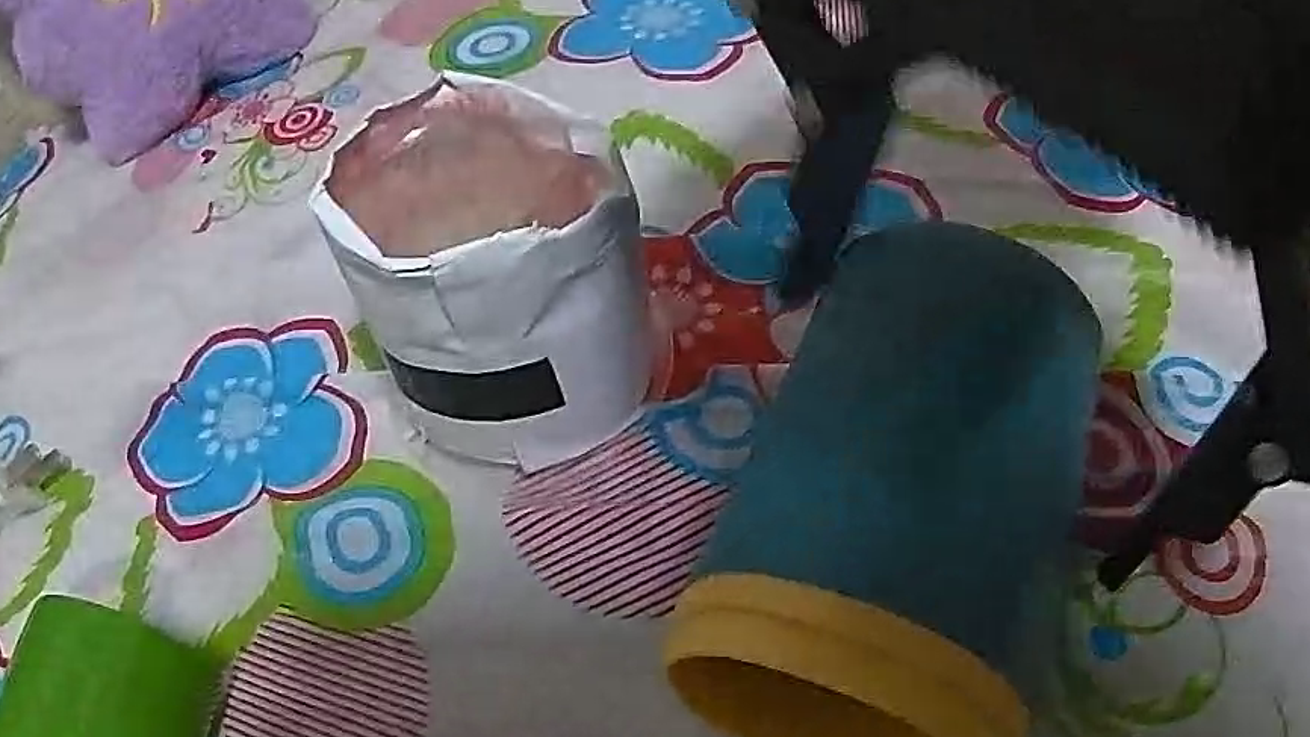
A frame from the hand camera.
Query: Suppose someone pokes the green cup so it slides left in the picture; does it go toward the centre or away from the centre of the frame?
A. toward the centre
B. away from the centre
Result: B. away from the centre
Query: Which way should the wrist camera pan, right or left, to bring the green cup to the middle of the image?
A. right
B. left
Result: B. left
